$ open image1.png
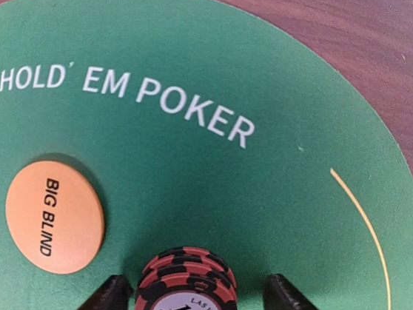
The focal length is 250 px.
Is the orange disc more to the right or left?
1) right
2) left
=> 2
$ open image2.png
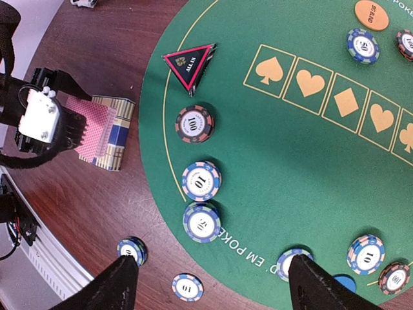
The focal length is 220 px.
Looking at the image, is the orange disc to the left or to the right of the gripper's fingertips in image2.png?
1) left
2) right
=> 2
